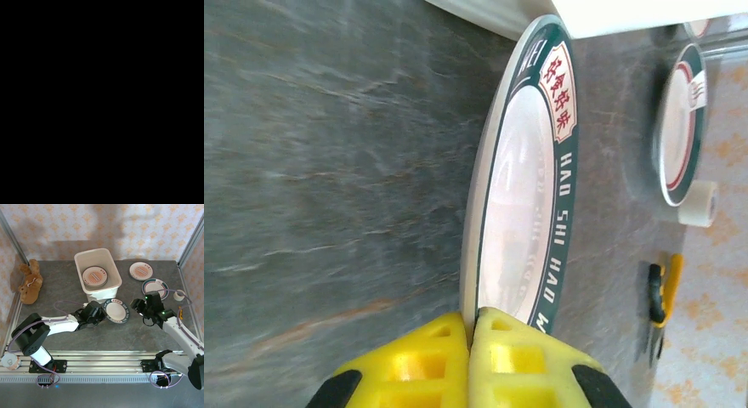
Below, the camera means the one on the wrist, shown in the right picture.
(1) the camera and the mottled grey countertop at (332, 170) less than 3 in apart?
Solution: No.
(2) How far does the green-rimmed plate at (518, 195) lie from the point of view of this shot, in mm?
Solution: Approx. 181 mm.
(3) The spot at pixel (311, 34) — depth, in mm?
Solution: Approx. 109 mm.
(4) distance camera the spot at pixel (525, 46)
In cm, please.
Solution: Approx. 10.8 cm.
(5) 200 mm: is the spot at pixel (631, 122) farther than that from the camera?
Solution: Yes.
